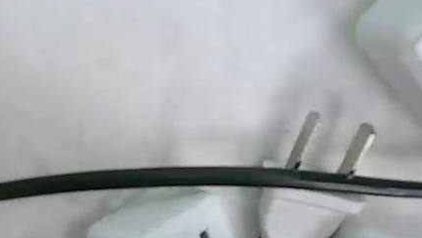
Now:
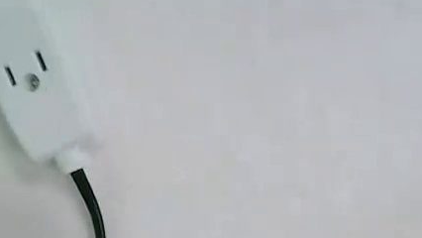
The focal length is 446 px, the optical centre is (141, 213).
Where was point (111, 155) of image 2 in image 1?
out of view
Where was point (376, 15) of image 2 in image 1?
out of view
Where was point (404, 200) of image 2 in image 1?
out of view
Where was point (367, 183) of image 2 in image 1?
out of view
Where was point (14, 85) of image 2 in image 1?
out of view
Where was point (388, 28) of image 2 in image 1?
out of view
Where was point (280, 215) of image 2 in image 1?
out of view
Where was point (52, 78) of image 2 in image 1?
out of view
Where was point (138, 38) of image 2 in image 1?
out of view
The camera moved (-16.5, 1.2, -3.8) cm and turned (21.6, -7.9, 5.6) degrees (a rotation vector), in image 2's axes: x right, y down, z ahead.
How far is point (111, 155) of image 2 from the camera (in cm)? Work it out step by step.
Match in image 1: out of view, so can't triangulate
Depth by eye ~ 17.0 cm
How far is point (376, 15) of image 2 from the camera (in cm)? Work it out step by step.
Match in image 1: out of view, so can't triangulate
Depth by eye ~ 15.3 cm
